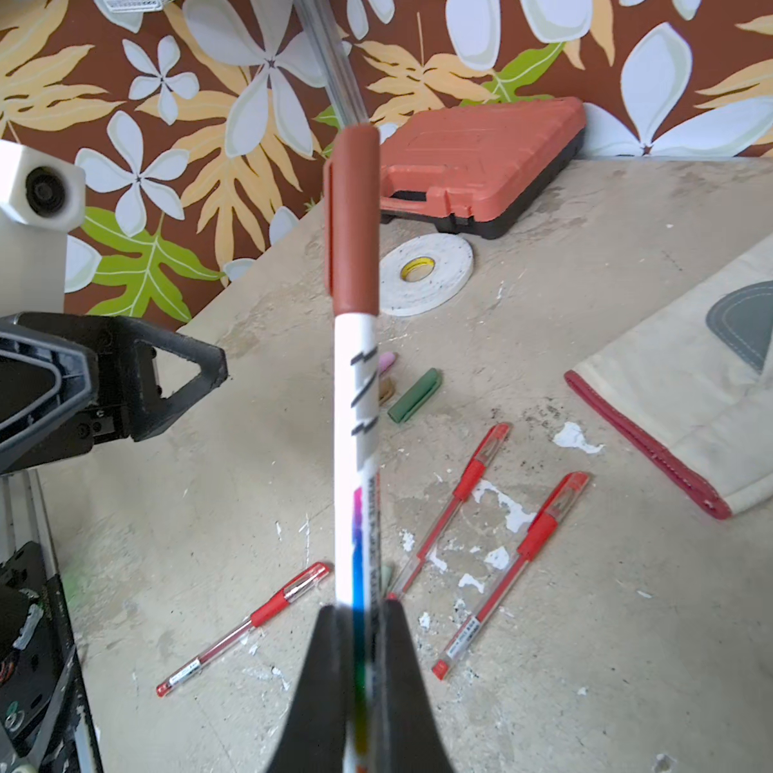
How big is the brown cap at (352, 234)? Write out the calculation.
Actual size ≈ 4.0 cm
Edges: (352, 125), (352, 312)
Apparent size = 312 - 125 = 187 px
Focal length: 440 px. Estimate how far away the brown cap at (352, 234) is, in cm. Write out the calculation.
Depth = focal length * actual size / apparent size = 440 * 4.0 / 187 = 9.4 cm
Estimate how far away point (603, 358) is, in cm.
32.3
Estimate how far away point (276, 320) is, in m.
0.57
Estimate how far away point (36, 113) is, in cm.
52.2
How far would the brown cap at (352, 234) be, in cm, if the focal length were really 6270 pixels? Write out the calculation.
Depth = focal length * actual size / apparent size = 6270 * 4.0 / 187 = 134.1 cm
